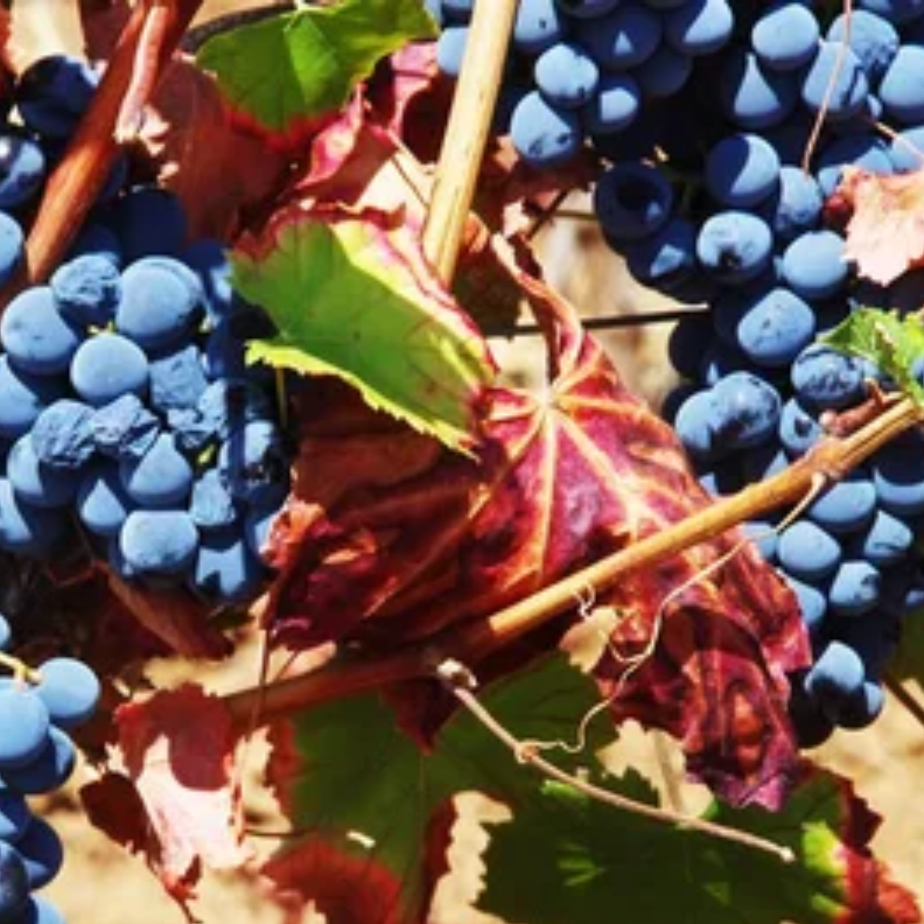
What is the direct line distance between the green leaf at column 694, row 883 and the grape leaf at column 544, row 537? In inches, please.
5 inches.
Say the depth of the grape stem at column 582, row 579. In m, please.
0.83 meters.
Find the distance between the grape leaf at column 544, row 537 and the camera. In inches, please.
33 inches.
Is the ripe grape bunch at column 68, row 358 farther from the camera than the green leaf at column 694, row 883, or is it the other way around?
The green leaf.
